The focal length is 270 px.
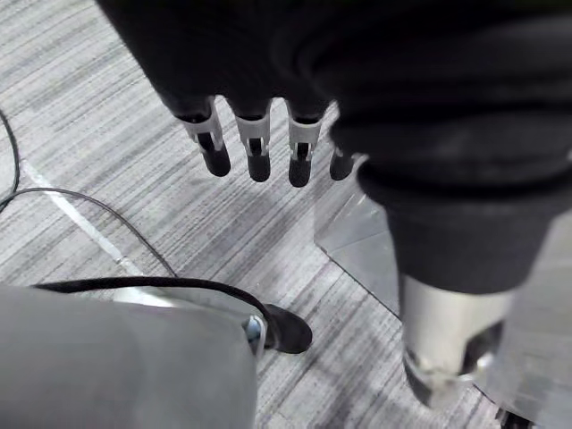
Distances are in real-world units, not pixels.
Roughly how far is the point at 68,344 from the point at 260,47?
0.302ft

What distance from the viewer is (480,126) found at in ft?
0.175

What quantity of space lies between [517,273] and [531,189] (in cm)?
2.7

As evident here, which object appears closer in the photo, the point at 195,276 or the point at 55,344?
the point at 55,344

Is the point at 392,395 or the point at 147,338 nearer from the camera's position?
the point at 147,338

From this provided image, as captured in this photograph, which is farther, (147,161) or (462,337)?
(147,161)

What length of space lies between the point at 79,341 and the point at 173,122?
53.5cm

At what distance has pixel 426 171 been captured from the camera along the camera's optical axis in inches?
2.49

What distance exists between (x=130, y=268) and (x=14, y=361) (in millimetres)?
458

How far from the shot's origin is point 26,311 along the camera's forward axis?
73mm

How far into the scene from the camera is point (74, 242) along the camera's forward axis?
1.528ft

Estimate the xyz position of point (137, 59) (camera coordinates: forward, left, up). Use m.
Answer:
(0.068, 0.039, 0.042)

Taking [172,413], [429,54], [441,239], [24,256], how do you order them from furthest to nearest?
[24,256] → [172,413] → [441,239] → [429,54]

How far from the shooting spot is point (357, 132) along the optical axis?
6.7 centimetres

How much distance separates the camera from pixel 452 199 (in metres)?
0.063

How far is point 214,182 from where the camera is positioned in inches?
20.30

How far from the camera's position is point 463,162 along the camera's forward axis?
5.8 cm

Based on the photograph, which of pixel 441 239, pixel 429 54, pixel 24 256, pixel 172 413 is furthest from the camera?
pixel 24 256

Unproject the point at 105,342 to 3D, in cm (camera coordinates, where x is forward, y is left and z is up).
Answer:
(8.6, 6.0, -3.8)

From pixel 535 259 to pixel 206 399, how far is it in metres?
0.129

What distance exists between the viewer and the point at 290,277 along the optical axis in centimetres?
50.0

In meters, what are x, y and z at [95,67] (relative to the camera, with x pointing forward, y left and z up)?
(0.537, 0.394, 0.311)

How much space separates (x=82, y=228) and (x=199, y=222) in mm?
197
